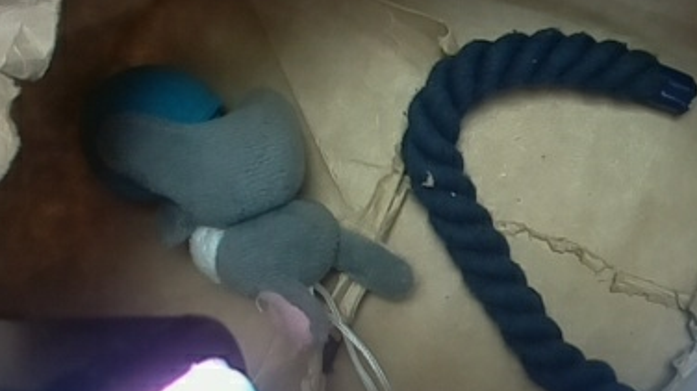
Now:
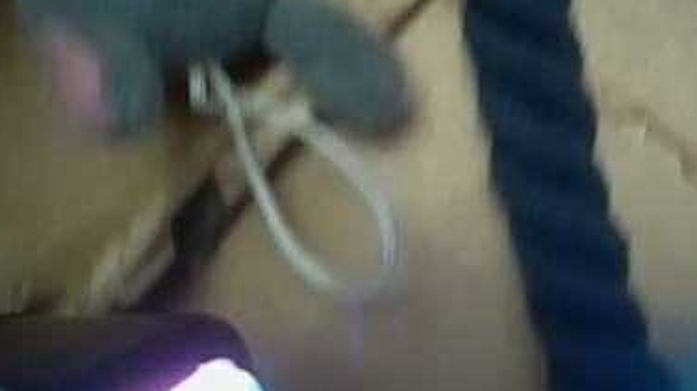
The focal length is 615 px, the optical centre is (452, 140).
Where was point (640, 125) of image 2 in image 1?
[525, 231]
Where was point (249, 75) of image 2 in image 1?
[329, 282]
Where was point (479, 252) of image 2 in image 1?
[470, 322]
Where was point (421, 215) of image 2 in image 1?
[436, 314]
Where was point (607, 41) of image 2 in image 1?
[496, 198]
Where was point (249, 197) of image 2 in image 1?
[343, 336]
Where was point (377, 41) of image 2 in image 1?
[391, 241]
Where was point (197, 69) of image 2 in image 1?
[313, 287]
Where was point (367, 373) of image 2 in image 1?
out of view
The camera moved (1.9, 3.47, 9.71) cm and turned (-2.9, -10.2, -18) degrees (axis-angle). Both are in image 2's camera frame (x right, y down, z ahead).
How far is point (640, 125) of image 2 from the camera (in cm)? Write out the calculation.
Match in image 1: (525, 231)
Lens distortion: small
Corrected for the turn = (525, 231) rotated by (2.9, 10.2, 18) degrees = (609, 238)
Parallax in y = 238 - 125 = 113 px
Pixels from centre = 238 - 140 = 98 px
Depth = (focal length × move down - pixels from centre × move ahead) / parallax = (615 × 3.47 - 98 × 9.71) / 113 = (2134.05 - 951.58) / 113 = 1182.47 / 113 = 10.5 cm
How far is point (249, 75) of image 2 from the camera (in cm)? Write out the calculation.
Match in image 1: (329, 282)
Lens distortion: small
Corrected for the turn = (329, 282) rotated by (2.9, 10.2, 18) degrees = (407, 220)
Parallax in x = 407 - 249 = 158 px
Pixels from centre = 407 - 452 = -45 px
Depth = (focal length × move right - pixels from centre × move ahead) / parallax = (615 × 1.9 - (-45) × 9.71) / 158 = (1168.5 - (-436.95)) / 158 = 1605.45 / 158 = 10.2 cm
